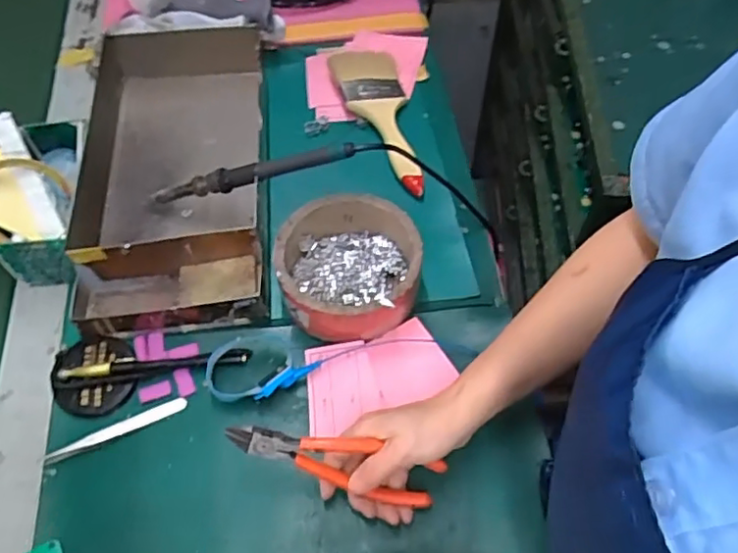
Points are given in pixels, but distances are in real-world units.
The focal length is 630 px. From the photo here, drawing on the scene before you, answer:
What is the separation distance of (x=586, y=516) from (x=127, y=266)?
412mm

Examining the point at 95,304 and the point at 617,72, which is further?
the point at 617,72

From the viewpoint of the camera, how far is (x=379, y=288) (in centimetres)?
55.7

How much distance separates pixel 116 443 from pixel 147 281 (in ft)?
0.468

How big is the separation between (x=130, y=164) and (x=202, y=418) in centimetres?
28.8

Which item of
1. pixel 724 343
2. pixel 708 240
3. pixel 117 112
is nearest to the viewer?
pixel 724 343

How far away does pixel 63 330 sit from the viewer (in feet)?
1.761

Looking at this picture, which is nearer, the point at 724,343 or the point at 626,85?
the point at 724,343

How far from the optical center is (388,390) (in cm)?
51.1

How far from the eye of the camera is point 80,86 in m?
0.704

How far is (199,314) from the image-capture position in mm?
521

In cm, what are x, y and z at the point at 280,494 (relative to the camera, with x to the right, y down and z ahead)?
(-6.8, 16.6, 47.4)

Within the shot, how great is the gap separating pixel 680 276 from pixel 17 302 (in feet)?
1.749

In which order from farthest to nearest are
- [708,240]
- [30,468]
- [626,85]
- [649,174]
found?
[626,85], [30,468], [649,174], [708,240]

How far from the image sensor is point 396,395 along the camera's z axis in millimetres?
508

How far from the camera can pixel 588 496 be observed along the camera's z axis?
27.2cm

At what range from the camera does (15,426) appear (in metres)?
0.498

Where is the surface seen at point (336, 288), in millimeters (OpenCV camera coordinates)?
(-30, 11, 550)

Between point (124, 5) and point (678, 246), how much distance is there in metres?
0.715

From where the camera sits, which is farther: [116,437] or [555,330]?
[116,437]

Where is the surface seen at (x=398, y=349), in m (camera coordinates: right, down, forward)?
(0.024, 0.061, 0.519)

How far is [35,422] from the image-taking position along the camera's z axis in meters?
0.498

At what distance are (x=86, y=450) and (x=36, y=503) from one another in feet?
0.163
